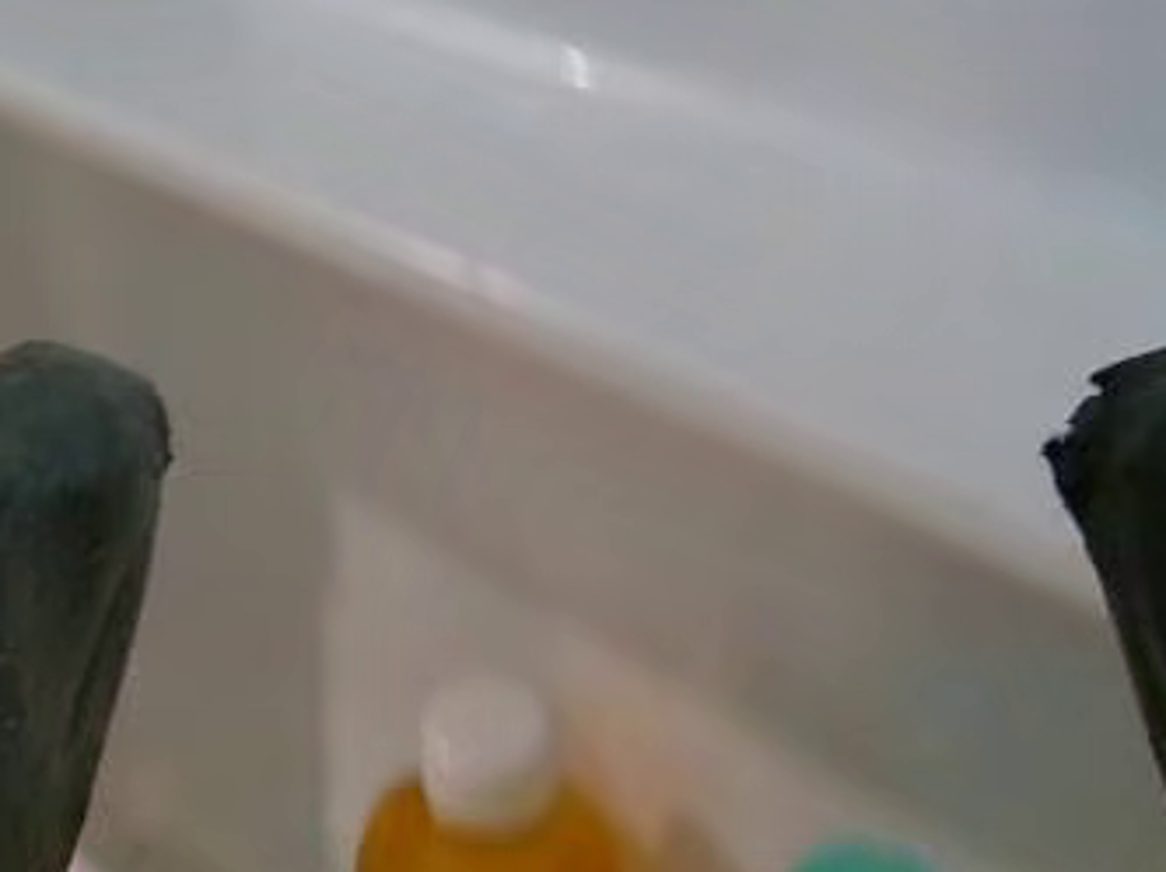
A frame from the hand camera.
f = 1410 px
Width of the white cap at 488,733 please.
3 centimeters
Let me know the depth of the white cap at 488,733.
Options: 30 centimeters | 45 centimeters
30 centimeters
